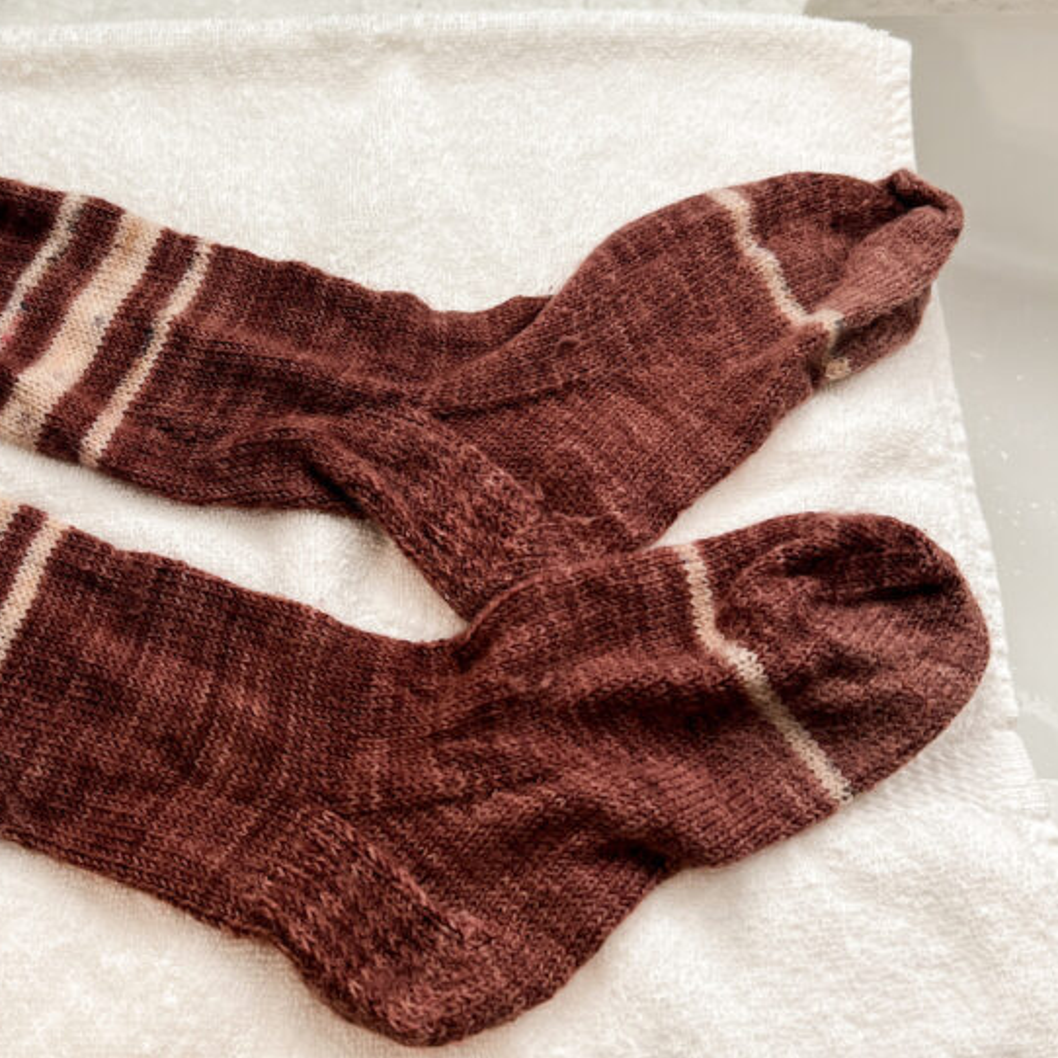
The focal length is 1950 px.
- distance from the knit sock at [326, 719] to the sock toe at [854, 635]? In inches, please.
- 5.3 inches
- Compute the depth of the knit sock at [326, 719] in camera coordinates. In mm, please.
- 494 millimetres
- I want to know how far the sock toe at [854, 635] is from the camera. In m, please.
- 0.490 metres
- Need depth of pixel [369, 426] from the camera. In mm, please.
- 520 millimetres
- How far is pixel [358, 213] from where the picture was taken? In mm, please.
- 558 millimetres
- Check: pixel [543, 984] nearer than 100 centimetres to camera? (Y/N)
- Y
